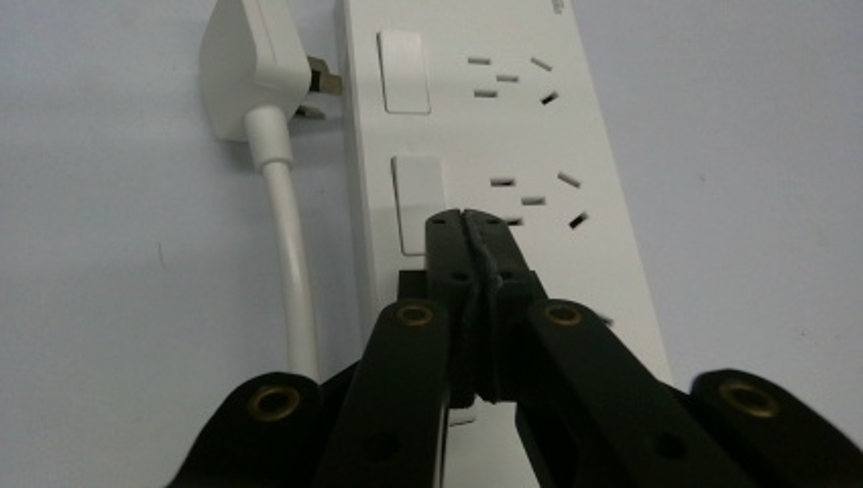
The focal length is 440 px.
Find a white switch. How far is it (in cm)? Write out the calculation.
Pixel: (399, 45)
Opposite edges: (383, 74), (424, 70)
Span in the image = sqrt((424 - 383)**2 + (74 - 70)**2) = 41 px
Physical span ~ 1.3 cm
Distance from the camera = focal length * physical span / span in the image = 440 * 1.3 / 41 = 14.0 cm
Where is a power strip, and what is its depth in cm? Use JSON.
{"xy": [475, 125], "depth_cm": 13.8}
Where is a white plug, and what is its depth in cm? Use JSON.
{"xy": [255, 72], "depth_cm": 11.3}
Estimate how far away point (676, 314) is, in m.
0.165
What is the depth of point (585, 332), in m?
0.070
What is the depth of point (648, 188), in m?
0.181
